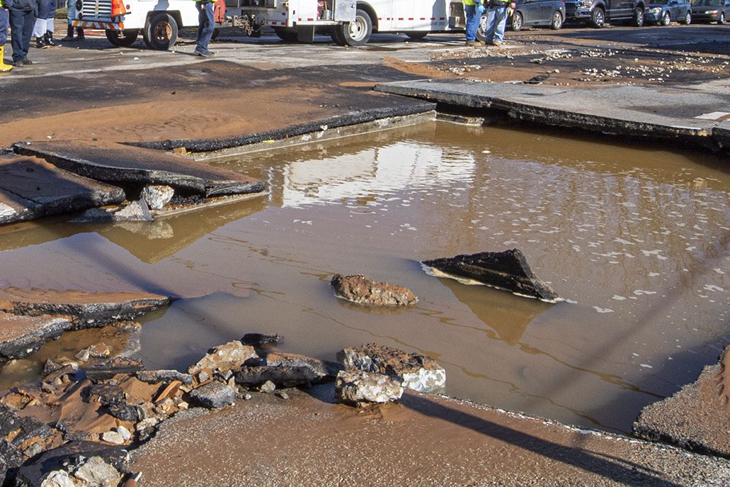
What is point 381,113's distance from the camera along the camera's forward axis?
439 inches

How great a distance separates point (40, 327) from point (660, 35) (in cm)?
2735

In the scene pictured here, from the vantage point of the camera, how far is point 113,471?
10.3 feet

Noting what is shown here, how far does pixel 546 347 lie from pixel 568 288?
104 cm

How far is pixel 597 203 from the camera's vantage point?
841cm

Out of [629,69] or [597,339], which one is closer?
[597,339]

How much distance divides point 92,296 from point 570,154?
6181 mm

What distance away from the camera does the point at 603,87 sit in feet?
45.5

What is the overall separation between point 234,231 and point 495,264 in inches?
74.5

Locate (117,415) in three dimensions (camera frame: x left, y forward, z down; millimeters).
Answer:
(940, 3849, 651)

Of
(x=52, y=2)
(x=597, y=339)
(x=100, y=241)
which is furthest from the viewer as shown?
(x=52, y=2)

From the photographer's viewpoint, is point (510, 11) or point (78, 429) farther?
point (510, 11)

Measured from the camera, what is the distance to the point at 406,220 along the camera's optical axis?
301 inches

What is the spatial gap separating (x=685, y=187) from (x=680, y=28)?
1121 inches

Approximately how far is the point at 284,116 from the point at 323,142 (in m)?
0.56

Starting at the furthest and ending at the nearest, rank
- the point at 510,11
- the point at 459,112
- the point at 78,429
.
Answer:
1. the point at 510,11
2. the point at 459,112
3. the point at 78,429

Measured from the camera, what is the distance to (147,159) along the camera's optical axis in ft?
26.3

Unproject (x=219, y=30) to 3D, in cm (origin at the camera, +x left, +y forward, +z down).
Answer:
(368, 2591, -539)

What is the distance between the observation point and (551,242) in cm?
721

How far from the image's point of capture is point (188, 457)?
335 cm

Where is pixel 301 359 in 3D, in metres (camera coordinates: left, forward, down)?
(0.27, 4.36, 0.49)

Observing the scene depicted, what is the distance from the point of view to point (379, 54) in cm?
1890

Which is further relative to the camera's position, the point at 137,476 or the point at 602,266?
the point at 602,266
